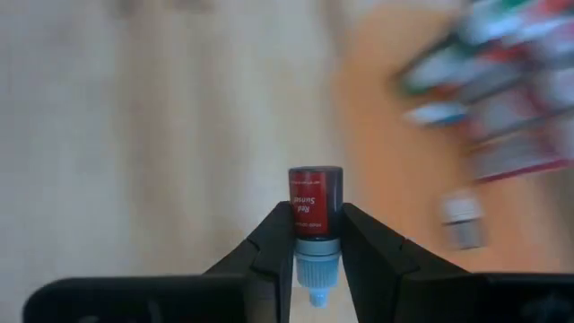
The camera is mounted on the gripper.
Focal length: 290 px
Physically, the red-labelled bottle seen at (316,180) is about 2.4 cm in length.
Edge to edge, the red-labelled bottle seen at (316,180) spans 1.7 cm.
